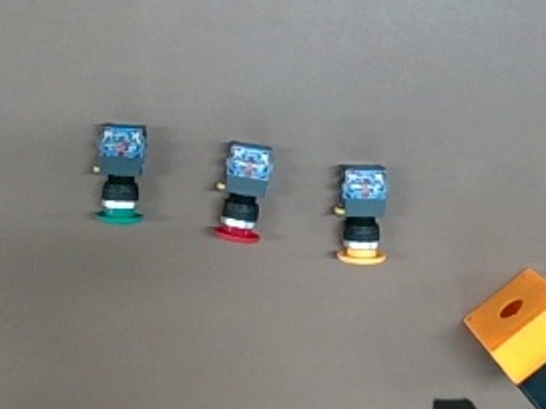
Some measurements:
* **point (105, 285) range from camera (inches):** 26
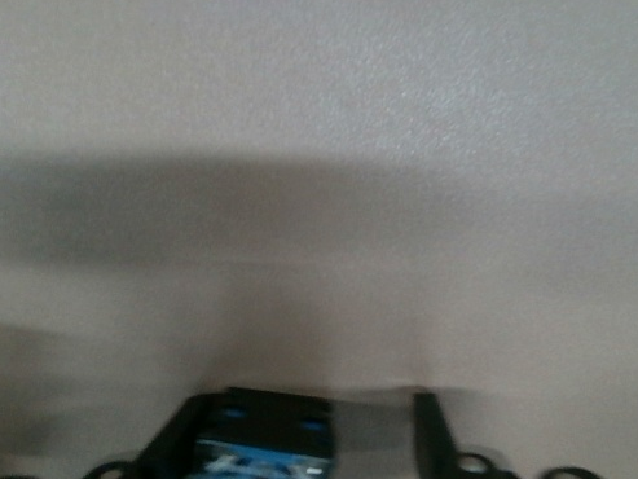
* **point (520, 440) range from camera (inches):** 6
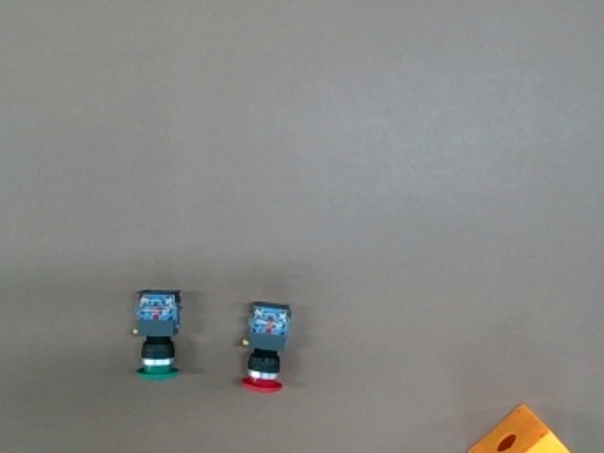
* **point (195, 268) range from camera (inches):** 24
